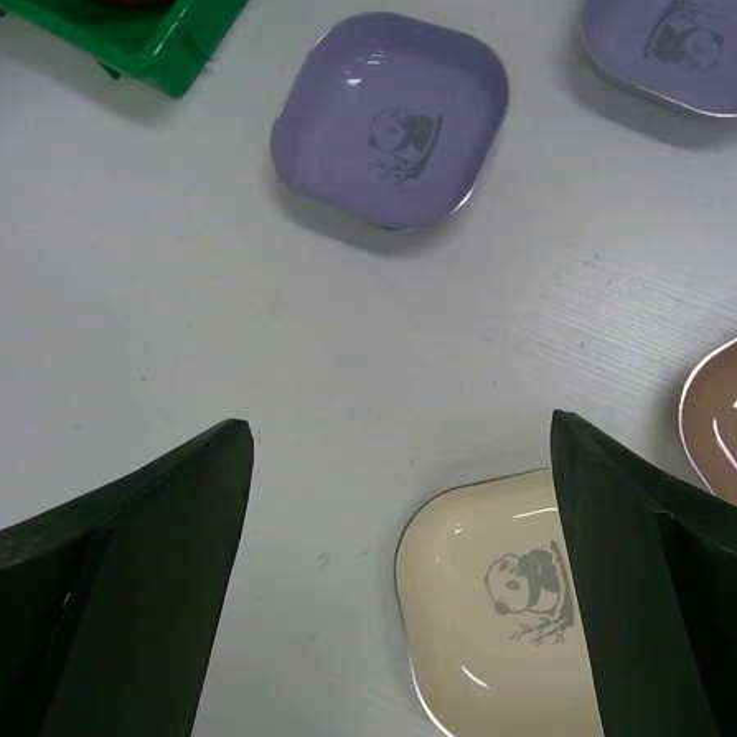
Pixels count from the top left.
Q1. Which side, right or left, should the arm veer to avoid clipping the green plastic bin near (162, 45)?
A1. right

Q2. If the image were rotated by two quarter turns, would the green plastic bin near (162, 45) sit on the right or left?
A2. right

